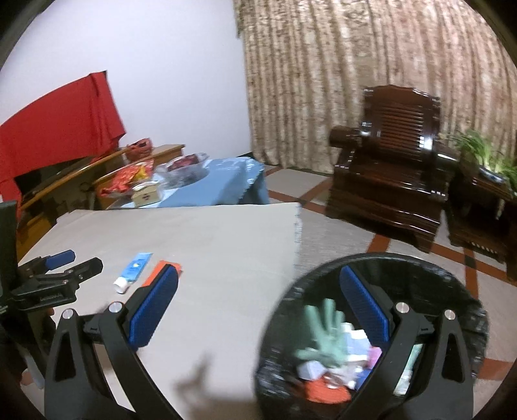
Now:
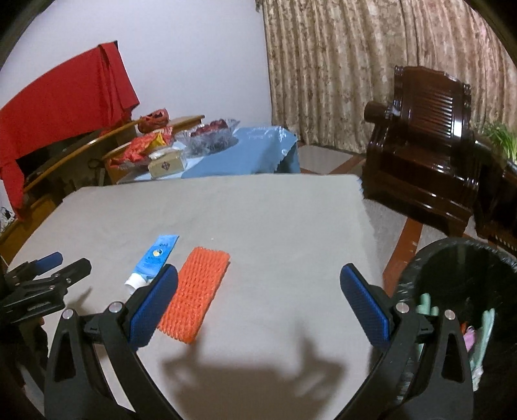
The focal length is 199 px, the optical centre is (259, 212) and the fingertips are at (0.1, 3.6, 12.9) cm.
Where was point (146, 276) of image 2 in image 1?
[129, 282]
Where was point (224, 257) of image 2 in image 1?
[178, 267]
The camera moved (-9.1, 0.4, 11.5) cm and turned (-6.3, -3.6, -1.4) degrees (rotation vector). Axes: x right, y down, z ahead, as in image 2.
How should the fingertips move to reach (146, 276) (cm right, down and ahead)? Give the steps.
Match in image 1: (129, 282)
Lens distortion: too large to triangulate
Depth: about 24.6 cm
Right of the camera: about -16.7 cm
Down from the camera: about 9.5 cm
Offset = (right, down, depth) - fingertips = (-16.7, 9.5, 24.6) - (0.1, 3.6, 12.9) = (-16.8, 5.9, 11.7) cm
If I closed now, would that point be between the fingertips? no
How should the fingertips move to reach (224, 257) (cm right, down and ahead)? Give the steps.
Match in image 1: (178, 267)
Lens distortion: too large to triangulate
Depth: about 25.1 cm
Right of the camera: about -4.6 cm
Down from the camera: about 5.9 cm
Offset = (right, down, depth) - fingertips = (-4.6, 5.9, 25.1) - (0.1, 3.6, 12.9) = (-4.7, 2.3, 12.2) cm
If I closed now, would that point be between the fingertips? no
